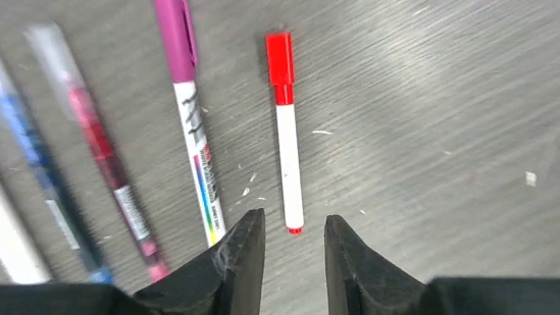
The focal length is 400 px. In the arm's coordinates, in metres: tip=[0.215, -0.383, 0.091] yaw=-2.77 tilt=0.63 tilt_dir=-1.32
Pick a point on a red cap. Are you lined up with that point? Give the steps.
Red cap: at (278, 42)
Spot straight below the gripper: (281, 173)
Offset right in the picture ≈ -0.002 m
Offset up in the picture ≈ 0.065 m
Picture right, in the arm's axes = (cos(yaw), sin(yaw)) = (cos(-2.77), sin(-2.77)) = (-0.932, -0.363)
Picture up, in the arm's axes = (-sin(yaw), cos(yaw)) = (0.363, -0.932)
Move = offset right · picture right + offset up · picture up = -0.002 · (-0.932, -0.363) + 0.065 · (0.363, -0.932) = (0.025, -0.060) m
New position = tip + move = (0.215, -0.383) + (0.025, -0.060) = (0.240, -0.443) m
Distance to move = √(0.025² + (-0.060)²) = 0.065 m
Lined up (within 0.02 m)? 0.065 ≥ 0.02, so no
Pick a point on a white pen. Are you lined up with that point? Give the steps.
White pen: at (0, 222)
Spot straight below the gripper: (281, 173)
Offset right in the picture ≈ -0.145 m
Offset up in the picture ≈ -0.024 m
Picture right, in the arm's axes = (cos(yaw), sin(yaw)) = (cos(-2.77), sin(-2.77)) = (-0.932, -0.363)
Picture up, in the arm's axes = (-sin(yaw), cos(yaw)) = (0.363, -0.932)
Move = offset right · picture right + offset up · picture up = -0.145 · (-0.932, -0.363) + (-0.024) · (0.363, -0.932) = (0.126, 0.075) m
New position = tip + move = (0.215, -0.383) + (0.126, 0.075) = (0.341, -0.308) m
Distance to move = √(0.126² + 0.075²) = 0.147 m
Lined up (within 0.02 m)? 0.147 ≥ 0.02, so no
